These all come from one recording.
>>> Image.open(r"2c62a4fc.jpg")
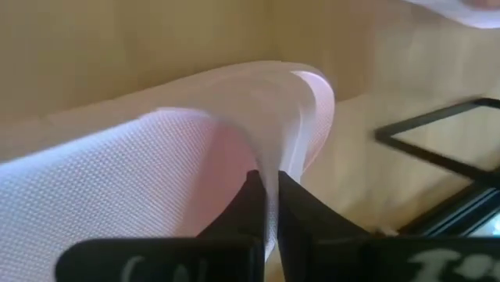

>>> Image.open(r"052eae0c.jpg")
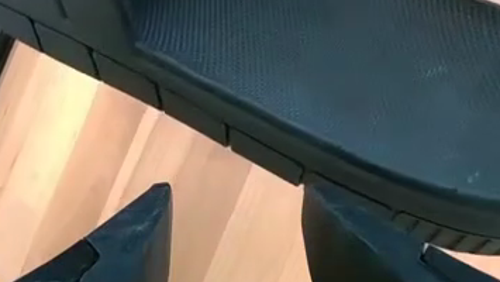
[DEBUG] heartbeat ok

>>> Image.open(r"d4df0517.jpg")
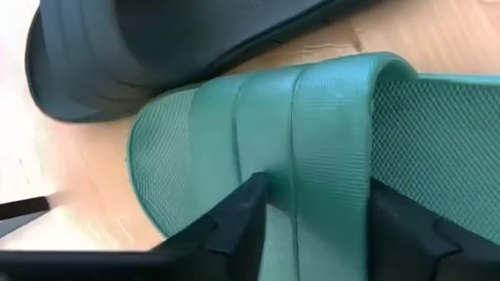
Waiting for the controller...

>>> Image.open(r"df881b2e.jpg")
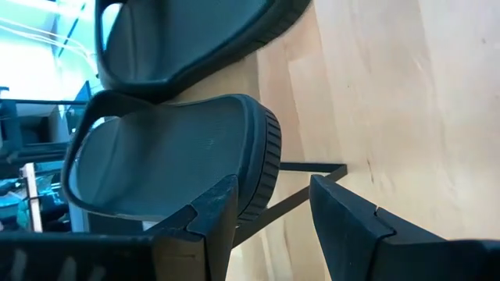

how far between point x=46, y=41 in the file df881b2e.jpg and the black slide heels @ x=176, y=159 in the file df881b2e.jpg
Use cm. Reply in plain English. It comes to 497.2 cm.
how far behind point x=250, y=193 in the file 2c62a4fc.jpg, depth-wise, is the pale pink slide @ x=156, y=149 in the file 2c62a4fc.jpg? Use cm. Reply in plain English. My estimate is 6.9 cm.
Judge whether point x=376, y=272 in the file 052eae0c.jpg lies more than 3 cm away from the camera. Yes
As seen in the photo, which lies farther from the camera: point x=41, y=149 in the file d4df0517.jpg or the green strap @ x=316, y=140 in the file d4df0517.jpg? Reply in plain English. Point x=41, y=149 in the file d4df0517.jpg is further.
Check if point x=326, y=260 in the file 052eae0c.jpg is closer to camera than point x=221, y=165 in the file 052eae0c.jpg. Yes
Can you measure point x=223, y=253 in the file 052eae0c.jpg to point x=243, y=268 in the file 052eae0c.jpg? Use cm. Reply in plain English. Roughly 1.7 cm.
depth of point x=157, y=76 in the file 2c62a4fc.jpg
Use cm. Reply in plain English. Somewhere near 15.2 cm.
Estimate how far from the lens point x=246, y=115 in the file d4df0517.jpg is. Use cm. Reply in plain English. Point x=246, y=115 in the file d4df0517.jpg sits about 11.2 cm away.
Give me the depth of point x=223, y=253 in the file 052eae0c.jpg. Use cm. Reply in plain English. Close to 32.4 cm.
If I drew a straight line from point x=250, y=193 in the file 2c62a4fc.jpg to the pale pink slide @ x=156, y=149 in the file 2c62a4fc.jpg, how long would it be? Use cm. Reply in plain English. Around 8.9 cm.
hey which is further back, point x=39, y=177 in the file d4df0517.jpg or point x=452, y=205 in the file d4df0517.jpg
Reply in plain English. Point x=39, y=177 in the file d4df0517.jpg, I'd say.
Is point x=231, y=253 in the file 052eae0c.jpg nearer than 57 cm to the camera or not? Yes
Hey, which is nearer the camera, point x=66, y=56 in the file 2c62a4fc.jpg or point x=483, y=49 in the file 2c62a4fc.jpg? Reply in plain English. Closer: point x=66, y=56 in the file 2c62a4fc.jpg
